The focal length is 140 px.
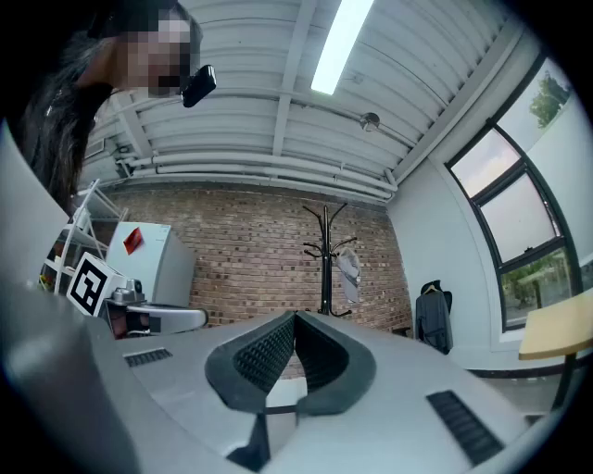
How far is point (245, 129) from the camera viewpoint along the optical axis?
4.442 feet

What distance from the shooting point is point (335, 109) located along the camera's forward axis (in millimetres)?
1184

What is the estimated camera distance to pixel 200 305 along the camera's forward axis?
1033 mm

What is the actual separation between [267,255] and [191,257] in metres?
0.706

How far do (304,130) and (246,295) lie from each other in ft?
6.226

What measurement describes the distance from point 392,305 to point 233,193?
7.985 ft

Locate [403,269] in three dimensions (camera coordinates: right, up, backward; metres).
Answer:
(1.542, -0.477, -1.739)

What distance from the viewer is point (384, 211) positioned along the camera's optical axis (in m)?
2.120

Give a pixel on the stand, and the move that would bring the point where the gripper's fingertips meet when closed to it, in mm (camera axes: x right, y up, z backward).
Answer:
(326, 262), offset (169, -90, -668)

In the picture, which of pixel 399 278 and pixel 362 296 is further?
pixel 399 278

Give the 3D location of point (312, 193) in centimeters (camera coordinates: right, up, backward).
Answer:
(20.3, 60.8, -186.4)

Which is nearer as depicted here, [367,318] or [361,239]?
[367,318]

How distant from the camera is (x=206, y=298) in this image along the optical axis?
1071mm

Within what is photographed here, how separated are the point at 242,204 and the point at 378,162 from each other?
2.021 m

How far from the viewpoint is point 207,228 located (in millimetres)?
1335

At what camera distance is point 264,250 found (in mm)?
1394

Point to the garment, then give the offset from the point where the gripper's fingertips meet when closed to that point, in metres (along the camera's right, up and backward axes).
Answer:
(348, 275), offset (0.247, -0.127, -0.520)

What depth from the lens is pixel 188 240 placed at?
123.6cm

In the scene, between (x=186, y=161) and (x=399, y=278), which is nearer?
(x=186, y=161)
